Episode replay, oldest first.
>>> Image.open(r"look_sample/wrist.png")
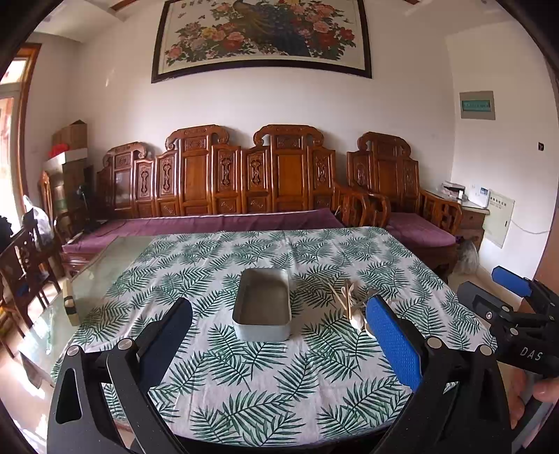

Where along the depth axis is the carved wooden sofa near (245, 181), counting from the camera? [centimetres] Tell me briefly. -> 150.9 cm.
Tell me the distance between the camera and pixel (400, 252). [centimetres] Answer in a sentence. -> The depth is 75.9 cm.
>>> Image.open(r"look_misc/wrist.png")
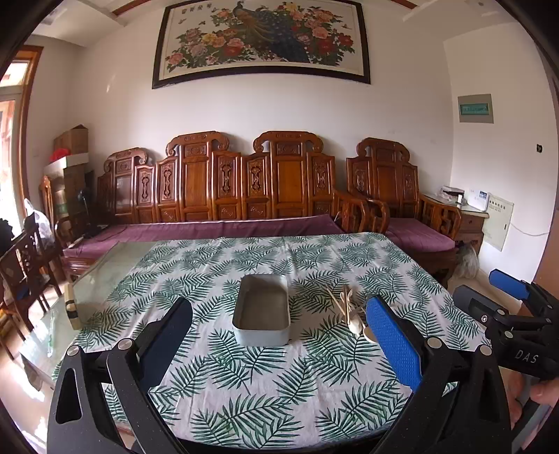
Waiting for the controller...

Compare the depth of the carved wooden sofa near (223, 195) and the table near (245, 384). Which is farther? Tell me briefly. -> Probably the carved wooden sofa.
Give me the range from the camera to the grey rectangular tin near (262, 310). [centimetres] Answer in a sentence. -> That's 52.1 cm.
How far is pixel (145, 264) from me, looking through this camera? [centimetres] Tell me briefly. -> 71.1 cm.
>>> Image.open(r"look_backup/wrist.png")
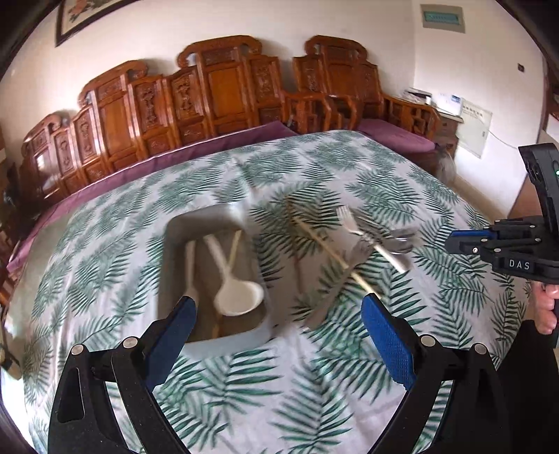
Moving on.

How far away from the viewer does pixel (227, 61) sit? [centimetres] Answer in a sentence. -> The camera is 92.3 cm from pixel (227, 61).
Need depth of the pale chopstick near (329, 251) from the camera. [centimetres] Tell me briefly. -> Approximately 31.0 cm.
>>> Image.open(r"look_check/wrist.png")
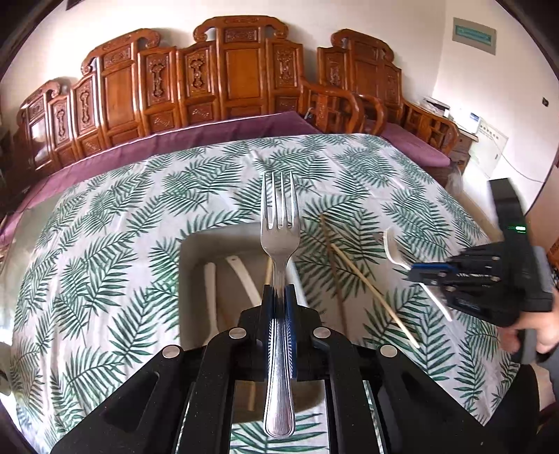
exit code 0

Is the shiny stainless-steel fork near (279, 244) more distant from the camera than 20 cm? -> No.
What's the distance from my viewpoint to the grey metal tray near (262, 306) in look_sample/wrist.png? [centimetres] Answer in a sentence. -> I'd estimate 51.2 cm.
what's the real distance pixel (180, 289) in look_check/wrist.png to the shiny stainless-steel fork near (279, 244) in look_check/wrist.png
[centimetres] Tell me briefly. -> Estimated: 12.1 cm.
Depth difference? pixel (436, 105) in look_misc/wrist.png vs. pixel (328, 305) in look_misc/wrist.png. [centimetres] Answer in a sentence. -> I'd say 85.3 cm.
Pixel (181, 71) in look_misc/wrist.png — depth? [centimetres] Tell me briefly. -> Depth: 120.9 cm.
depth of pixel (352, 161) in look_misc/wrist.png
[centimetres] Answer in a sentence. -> That's 153.9 cm.
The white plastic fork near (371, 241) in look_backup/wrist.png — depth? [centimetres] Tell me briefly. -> Depth: 31.7 cm.
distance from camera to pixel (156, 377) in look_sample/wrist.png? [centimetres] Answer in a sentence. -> The depth is 6.7 cm.
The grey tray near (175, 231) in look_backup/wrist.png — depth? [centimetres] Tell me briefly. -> Somewhere near 30.6 cm.
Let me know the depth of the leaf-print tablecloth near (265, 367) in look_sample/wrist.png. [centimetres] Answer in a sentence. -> It's 35.4 cm away.
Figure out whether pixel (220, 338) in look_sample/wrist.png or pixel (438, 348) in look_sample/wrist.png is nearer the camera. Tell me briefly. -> pixel (438, 348) in look_sample/wrist.png
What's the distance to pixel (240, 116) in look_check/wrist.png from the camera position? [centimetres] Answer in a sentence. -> The depth is 103.5 cm.
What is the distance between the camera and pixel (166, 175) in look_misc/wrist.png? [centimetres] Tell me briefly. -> 147.7 cm or so.
